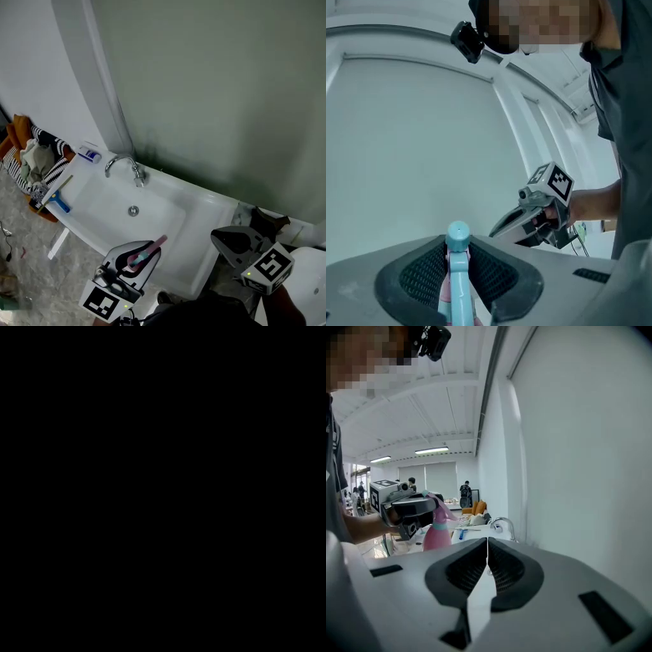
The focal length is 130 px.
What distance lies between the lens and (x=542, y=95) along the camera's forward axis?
6.698 feet

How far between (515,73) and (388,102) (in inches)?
63.55

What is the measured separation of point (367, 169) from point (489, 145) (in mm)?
809

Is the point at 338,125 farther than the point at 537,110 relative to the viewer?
No

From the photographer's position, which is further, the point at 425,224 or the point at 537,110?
the point at 537,110

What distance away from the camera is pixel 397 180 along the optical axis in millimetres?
494

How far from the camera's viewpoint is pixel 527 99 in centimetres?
190.5

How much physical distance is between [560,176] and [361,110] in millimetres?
943

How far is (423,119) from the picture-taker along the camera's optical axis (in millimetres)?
705

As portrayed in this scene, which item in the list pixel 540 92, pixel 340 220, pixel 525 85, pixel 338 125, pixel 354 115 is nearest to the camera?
pixel 340 220

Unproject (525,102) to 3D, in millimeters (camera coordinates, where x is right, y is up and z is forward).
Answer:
(412, 649, 1355)

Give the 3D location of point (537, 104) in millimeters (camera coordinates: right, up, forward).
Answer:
(851, 981, 2101)

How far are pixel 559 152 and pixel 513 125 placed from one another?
103.6 centimetres

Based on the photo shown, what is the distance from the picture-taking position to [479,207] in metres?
0.73

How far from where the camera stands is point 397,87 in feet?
2.19

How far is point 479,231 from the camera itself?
675 millimetres

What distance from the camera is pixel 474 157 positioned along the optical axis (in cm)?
84.0

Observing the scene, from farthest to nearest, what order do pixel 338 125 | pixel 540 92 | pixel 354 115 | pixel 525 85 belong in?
1. pixel 540 92
2. pixel 525 85
3. pixel 354 115
4. pixel 338 125

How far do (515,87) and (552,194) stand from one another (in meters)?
1.50

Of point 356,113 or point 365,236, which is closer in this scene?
point 365,236

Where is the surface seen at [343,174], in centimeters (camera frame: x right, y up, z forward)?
(-65.3, -3.6, 32.9)

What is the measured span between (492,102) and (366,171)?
1217 millimetres

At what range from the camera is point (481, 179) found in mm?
812
